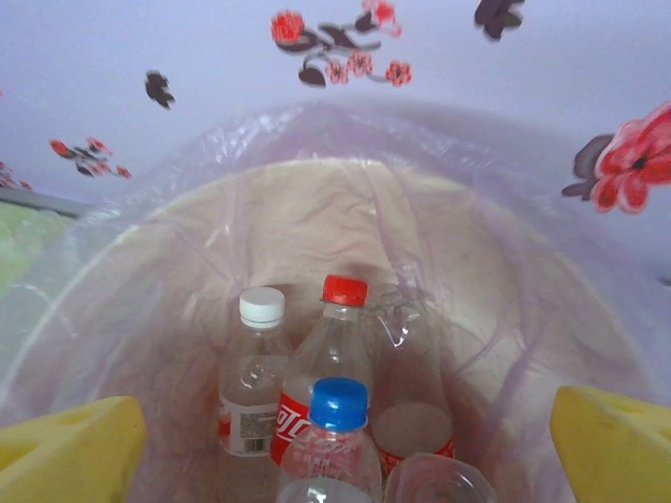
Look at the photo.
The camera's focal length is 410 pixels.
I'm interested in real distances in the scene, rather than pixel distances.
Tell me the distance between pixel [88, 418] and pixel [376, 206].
19.8 cm.
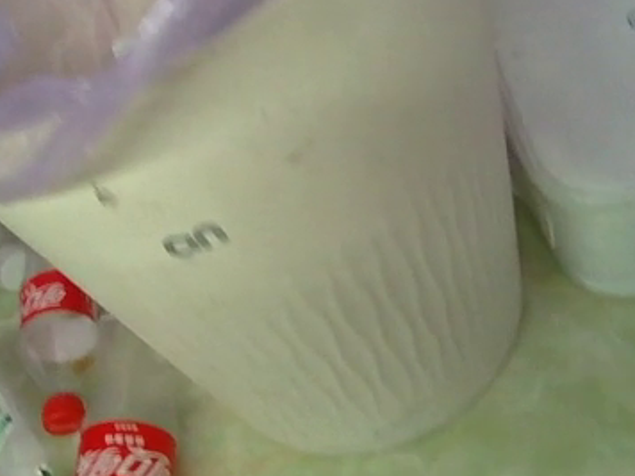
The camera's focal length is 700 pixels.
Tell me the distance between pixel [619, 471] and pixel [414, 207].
20.2 cm.
